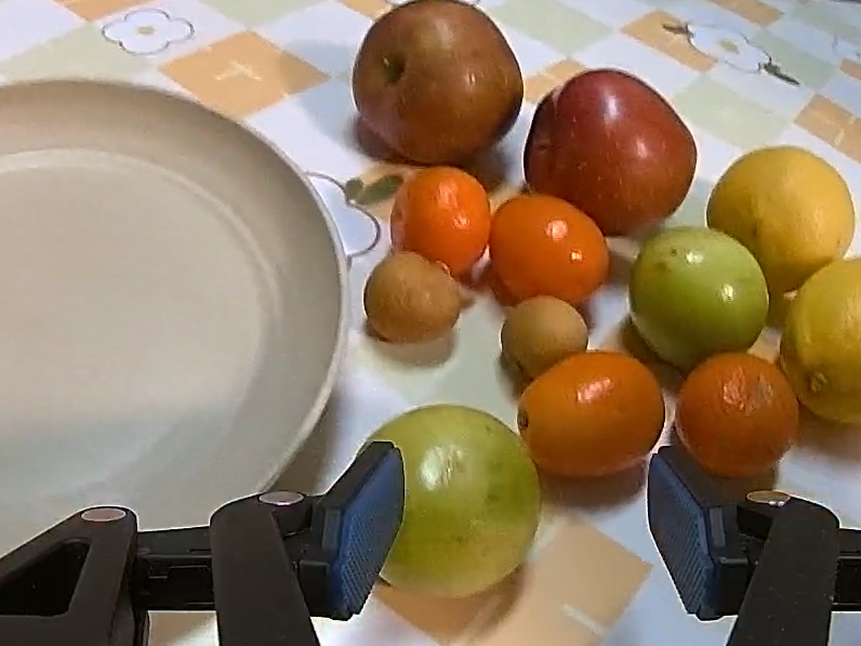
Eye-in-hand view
Operator: How wide does the red apple at (612, 147) measure?
Robot: 60 mm.
Operator: Which sits further from the lens, the green fruit at (468, 529) or the red apple at (612, 147)?
Robot: The red apple.
Operator: Distance between the green fruit at (468, 529) and the red apple at (612, 147) please
Robot: 142 mm.
Operator: What distance is the plate at (36, 304) from the camera at?
Robot: 213 mm.
